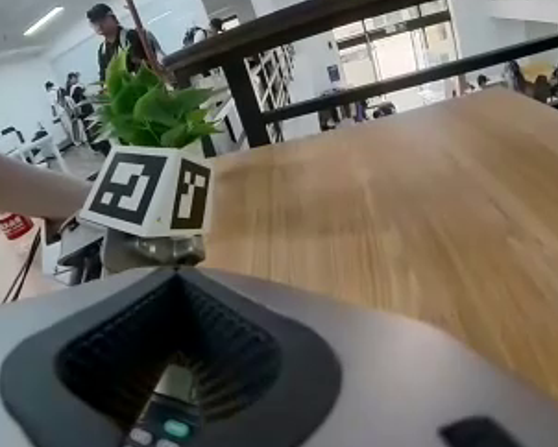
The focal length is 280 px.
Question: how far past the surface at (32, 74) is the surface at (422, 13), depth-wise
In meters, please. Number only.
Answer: 2.36

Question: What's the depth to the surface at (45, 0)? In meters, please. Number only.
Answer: 3.38

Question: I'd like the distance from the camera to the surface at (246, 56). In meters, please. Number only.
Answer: 0.60

